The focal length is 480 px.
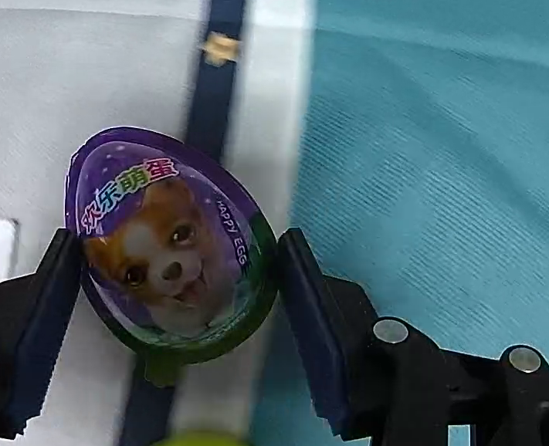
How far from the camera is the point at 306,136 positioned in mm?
180

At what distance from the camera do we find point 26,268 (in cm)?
17.7

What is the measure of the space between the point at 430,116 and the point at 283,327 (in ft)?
0.317

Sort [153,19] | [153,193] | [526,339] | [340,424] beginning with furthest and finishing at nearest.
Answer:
[153,19], [526,339], [153,193], [340,424]

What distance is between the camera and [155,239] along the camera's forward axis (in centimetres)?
11.0

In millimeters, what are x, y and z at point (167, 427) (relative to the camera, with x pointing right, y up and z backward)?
(-36, -79, -165)

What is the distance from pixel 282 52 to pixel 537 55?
0.381 feet

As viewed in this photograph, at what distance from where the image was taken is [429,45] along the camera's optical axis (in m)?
0.183

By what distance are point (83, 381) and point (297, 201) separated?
0.108 m

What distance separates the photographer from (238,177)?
179 mm

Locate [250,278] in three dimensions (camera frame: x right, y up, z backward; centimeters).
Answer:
(-0.6, -1.4, -11.9)

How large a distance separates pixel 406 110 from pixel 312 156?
42 millimetres

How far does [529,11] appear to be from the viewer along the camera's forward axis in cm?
18.1

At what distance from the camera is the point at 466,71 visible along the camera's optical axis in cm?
18.0

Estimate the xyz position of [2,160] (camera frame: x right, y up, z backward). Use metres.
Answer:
(-0.121, 0.025, -0.186)

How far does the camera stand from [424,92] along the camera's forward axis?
179 millimetres

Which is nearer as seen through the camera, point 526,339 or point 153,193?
point 153,193

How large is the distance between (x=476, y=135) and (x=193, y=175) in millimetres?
118

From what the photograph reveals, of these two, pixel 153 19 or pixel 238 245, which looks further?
pixel 153 19

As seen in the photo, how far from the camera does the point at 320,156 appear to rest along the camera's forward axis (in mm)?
179

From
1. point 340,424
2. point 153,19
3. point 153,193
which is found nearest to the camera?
point 340,424

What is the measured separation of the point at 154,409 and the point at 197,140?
4.18 inches
